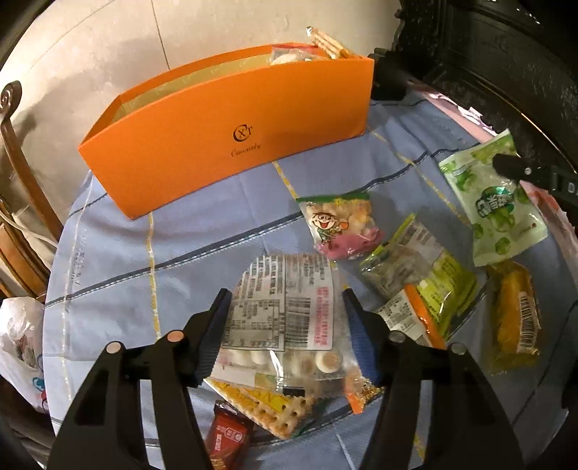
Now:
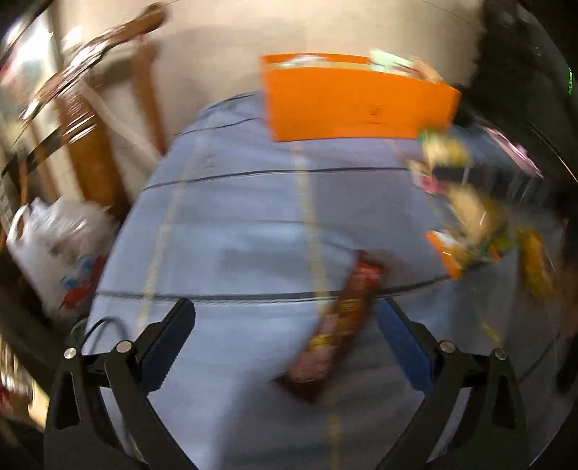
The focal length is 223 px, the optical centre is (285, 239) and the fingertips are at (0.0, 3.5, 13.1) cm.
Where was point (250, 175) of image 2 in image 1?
[107, 286]
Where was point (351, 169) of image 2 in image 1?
[211, 247]
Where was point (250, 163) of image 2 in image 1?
[109, 263]
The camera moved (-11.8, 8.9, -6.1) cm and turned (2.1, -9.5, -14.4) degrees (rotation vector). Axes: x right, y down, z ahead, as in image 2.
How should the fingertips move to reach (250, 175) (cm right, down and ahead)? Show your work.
Same point in image 1: (107, 286)
Lens distortion: too large to triangulate
Depth by eye ≈ 26.2 cm
Right of the camera ≈ -4.3 cm
Down from the camera ≈ -7.8 cm
Offset = (right, down, depth) − fingertips = (-4.3, -7.8, 26.2) − (0.0, 3.5, 13.1) = (-4.3, -11.3, 13.1) cm
Would the fingertips close on that exact spot? no
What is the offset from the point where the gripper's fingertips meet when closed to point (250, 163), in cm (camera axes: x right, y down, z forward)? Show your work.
Same point in image 1: (109, 263)
Lens distortion: too large to triangulate
Depth by eye ≈ 27.8 cm
Right of the camera ≈ -4.5 cm
Down from the camera ≈ -10.1 cm
Offset = (right, down, depth) − fingertips = (-4.5, -10.1, 27.8) − (0.0, 3.5, 13.1) = (-4.5, -13.6, 14.7) cm
Would the fingertips close on that exact spot? no
